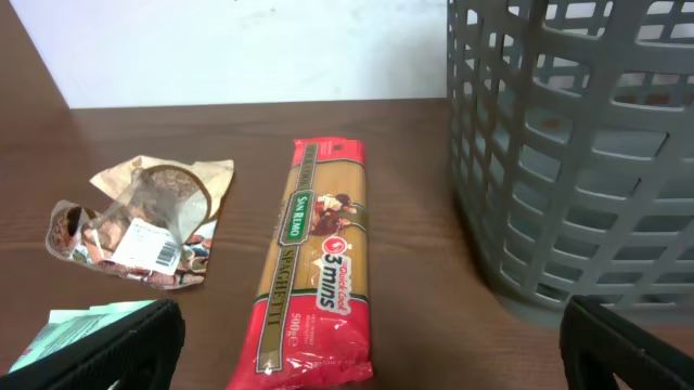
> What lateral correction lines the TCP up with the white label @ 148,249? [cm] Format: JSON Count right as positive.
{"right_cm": -17.6}
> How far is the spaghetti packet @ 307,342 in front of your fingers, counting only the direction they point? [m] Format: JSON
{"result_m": 0.090}
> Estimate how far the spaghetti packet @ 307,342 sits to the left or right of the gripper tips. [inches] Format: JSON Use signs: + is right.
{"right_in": -1.1}
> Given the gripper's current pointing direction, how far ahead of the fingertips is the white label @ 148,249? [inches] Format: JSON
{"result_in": 7.2}
